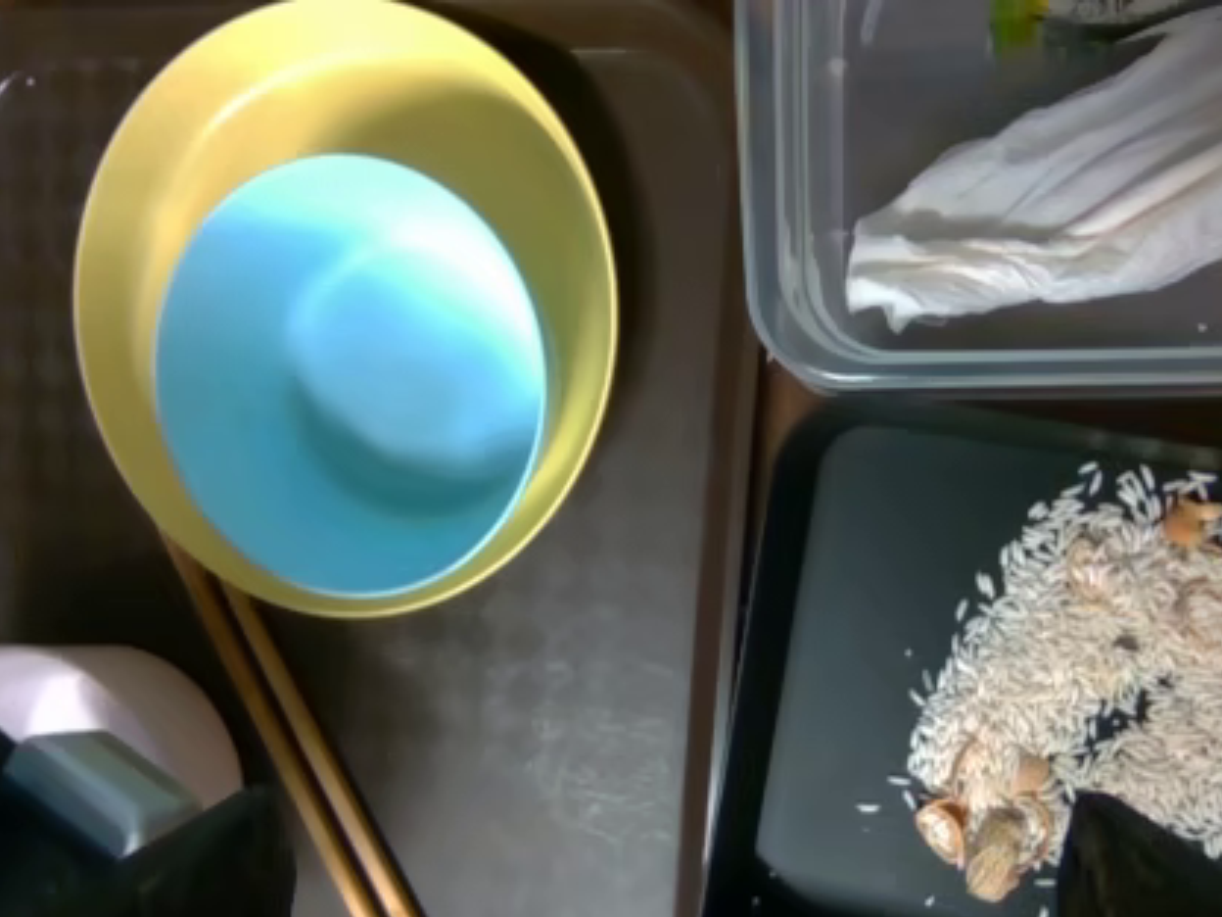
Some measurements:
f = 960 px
If the left and right halves of the photo were swapped, would the light blue bowl located at (351, 336) end up in the left half?
a: no
b: yes
Answer: a
With 12 o'clock as straight ahead, which is closer to the direction of the black tray located at (912, 483) for a viewer in front of the camera looking back at it: 9 o'clock or 3 o'clock?
a: 9 o'clock
b: 3 o'clock
Answer: a
